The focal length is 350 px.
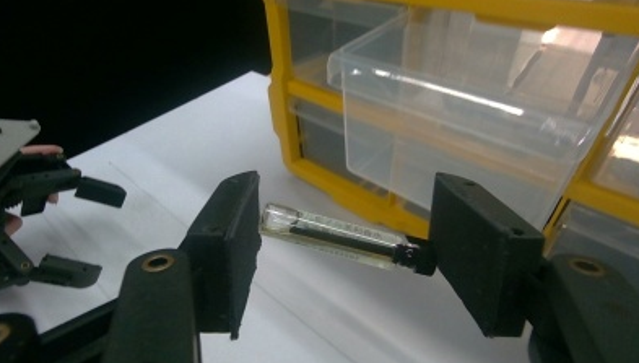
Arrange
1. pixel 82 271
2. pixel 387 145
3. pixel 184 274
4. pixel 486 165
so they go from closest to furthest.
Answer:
pixel 184 274, pixel 486 165, pixel 387 145, pixel 82 271

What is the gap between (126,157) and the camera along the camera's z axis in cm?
46.5

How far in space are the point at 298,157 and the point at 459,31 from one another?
0.224 meters

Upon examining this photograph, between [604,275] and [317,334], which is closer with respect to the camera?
[604,275]

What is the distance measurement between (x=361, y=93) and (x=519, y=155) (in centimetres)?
7.7

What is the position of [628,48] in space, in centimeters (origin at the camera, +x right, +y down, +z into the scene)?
(14.5, -6.3, 16.8)

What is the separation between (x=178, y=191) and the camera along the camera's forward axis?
408 mm

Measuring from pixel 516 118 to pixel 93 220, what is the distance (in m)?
0.405

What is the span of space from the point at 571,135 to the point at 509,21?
9.2 cm

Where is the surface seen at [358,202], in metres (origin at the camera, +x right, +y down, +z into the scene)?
(0.039, 0.021, 0.354)

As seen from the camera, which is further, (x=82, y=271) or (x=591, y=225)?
(x=82, y=271)

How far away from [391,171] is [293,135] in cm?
18.9

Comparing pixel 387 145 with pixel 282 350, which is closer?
pixel 387 145

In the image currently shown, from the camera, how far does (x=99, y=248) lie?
34.8 centimetres

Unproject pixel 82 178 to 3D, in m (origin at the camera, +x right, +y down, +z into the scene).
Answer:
(-0.218, -0.003, 0.319)

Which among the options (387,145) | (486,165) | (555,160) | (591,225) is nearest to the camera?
(555,160)

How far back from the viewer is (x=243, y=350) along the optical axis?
0.875 ft

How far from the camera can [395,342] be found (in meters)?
0.266

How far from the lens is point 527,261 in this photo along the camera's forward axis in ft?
0.228

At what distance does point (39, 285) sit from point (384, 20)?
0.369 m

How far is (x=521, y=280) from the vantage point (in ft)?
0.232

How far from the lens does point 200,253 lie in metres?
0.069

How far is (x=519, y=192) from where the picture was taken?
0.534ft
